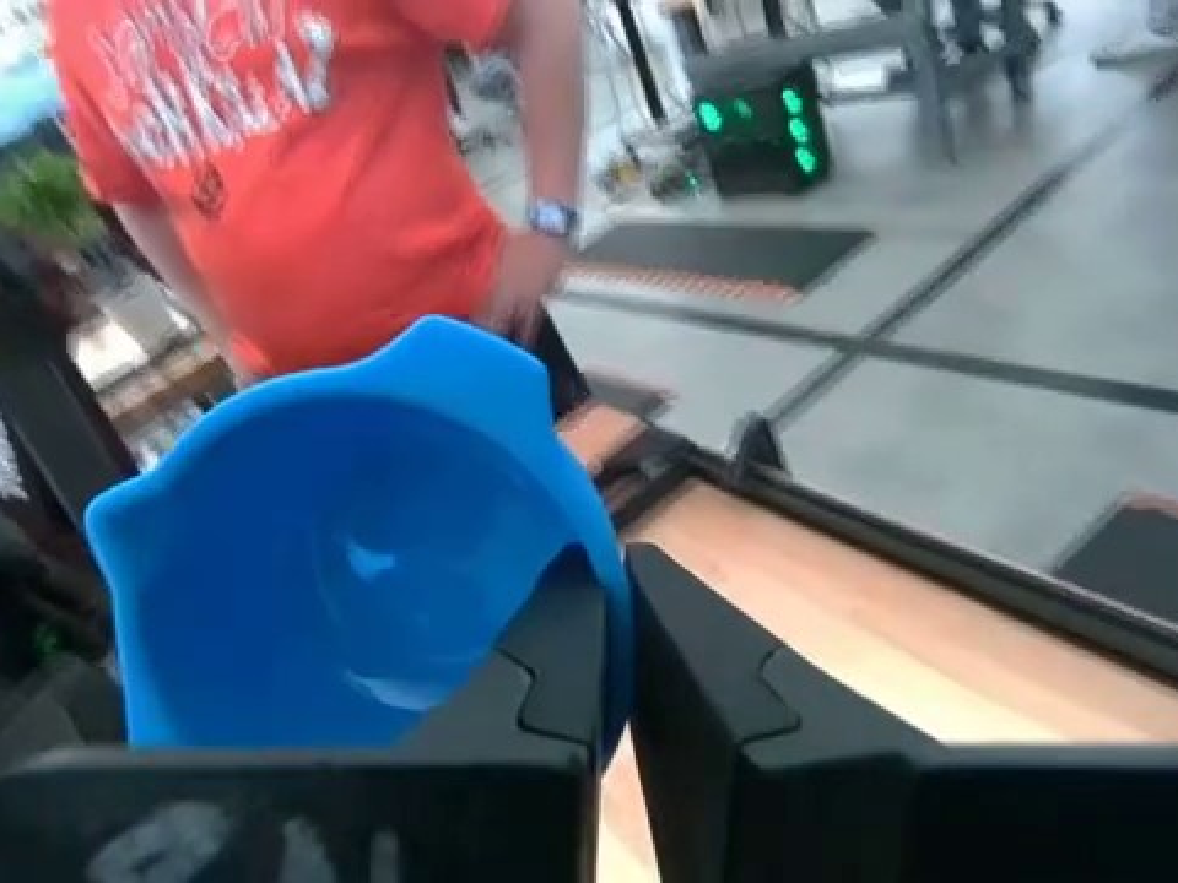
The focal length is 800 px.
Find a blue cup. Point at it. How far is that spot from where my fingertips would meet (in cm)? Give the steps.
Where the fingertips would meet: at (623, 577), depth ≈ 10.9 cm
Blue cup: at (327, 550), depth ≈ 12.8 cm
Ahead = object depth − fingertip depth = 12.8 − 10.9 = 1.9 cm
Right of the fingertips ≈ -4.6 cm
Down from the fingertips ≈ -0.1 cm
Distance = √(ahead² + right² + down²) = √(1.9² + (-4.6)² + (-0.1)²) = 5.0 cm
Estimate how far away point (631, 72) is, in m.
3.847
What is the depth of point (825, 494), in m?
0.552
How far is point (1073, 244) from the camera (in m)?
2.055
